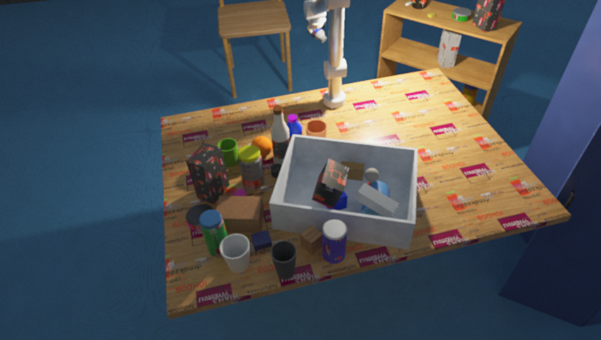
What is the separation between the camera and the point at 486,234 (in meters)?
1.236

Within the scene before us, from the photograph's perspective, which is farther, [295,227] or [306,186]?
[306,186]

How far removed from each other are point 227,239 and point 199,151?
294mm

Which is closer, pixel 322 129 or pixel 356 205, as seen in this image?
pixel 356 205

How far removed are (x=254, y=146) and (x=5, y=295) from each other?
1.422 metres

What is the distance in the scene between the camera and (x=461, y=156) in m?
1.467

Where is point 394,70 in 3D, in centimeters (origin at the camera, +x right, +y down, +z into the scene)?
(55.3, -58.6, 250.0)

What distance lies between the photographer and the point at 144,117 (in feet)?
8.994

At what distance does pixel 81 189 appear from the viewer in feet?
7.575

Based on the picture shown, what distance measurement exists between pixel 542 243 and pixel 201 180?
1188 mm

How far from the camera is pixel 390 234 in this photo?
1.174 m

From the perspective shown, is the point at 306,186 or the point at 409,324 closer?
the point at 306,186

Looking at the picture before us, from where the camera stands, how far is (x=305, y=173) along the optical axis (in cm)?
143.2

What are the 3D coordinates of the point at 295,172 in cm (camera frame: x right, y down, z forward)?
(-1.6, 0.8, 143.6)

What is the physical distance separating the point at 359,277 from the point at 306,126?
2.599ft

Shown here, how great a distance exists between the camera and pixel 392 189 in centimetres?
136.6

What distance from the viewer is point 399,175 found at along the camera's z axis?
4.624 feet

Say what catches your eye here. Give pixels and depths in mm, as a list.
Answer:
- can (334, 241): 1102 mm
- ball (371, 175): 1261 mm
- jar (251, 167): 1312 mm
